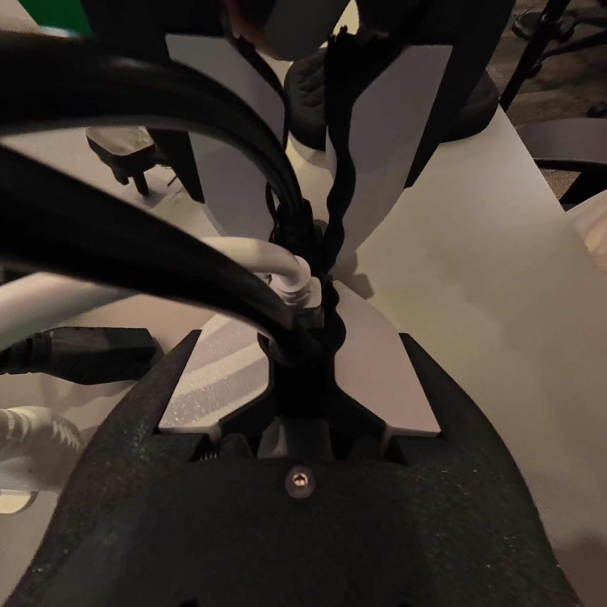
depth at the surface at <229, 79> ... 6.2 cm.
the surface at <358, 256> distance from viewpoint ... 18.2 cm.
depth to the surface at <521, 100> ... 124.8 cm.
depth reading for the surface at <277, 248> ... 6.9 cm.
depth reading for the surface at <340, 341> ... 9.2 cm.
